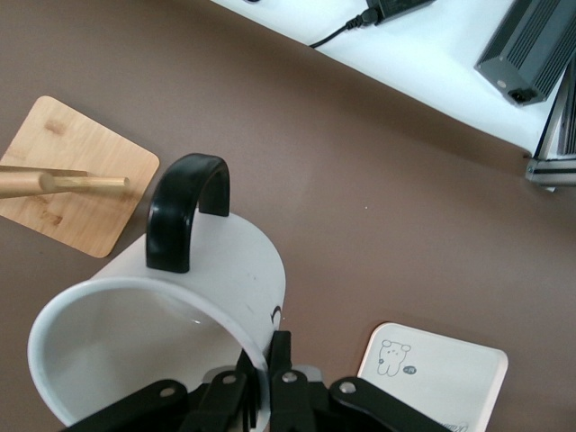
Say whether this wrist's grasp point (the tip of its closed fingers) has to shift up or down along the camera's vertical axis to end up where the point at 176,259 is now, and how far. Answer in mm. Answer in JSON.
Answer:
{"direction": "up", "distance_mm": 49}

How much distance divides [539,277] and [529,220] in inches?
4.61

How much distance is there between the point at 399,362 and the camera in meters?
0.611

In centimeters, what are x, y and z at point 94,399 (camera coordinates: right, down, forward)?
(-8.5, 7.7, 14.9)

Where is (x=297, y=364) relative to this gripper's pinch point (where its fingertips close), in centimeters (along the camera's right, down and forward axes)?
(2.1, 17.2, 40.0)

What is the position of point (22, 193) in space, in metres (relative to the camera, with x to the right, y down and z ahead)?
(-0.124, -0.012, 0.160)

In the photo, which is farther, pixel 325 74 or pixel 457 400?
pixel 457 400

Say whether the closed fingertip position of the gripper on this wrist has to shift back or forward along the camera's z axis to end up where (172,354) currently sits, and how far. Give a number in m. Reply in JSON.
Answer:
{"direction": "forward", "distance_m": 0.020}

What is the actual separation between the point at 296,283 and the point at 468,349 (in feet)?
1.196

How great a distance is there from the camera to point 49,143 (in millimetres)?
439

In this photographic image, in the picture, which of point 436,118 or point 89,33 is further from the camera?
point 436,118

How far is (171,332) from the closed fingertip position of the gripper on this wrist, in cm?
6.3

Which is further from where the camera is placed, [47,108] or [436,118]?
[436,118]

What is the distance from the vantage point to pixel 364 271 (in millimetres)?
576

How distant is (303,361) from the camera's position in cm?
56.7

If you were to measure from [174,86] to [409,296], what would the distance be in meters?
0.498

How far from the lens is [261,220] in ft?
1.721

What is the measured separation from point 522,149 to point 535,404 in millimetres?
515

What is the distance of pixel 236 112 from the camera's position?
1.634 ft

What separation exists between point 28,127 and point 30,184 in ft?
1.176

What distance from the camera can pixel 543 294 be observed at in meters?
0.678

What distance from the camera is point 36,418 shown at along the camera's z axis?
47.6cm

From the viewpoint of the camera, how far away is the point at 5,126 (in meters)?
0.432

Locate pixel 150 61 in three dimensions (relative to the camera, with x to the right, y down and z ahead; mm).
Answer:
(-188, -212, 464)

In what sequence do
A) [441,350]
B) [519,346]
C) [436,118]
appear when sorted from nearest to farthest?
[436,118] < [441,350] < [519,346]

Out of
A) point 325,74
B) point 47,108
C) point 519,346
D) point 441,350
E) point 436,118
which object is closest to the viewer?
point 47,108

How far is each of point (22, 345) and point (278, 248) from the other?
369mm
